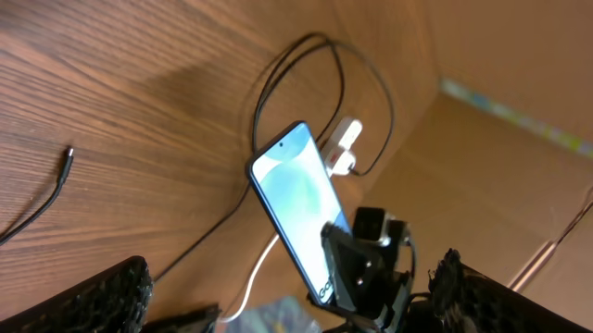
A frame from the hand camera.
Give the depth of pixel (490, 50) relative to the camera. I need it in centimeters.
58.0 cm
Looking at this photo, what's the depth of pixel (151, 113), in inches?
12.2 in
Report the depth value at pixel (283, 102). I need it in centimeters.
43.9 cm
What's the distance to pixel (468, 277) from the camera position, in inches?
3.2 in
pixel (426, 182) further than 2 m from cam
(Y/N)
N
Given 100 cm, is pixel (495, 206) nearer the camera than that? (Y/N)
Y
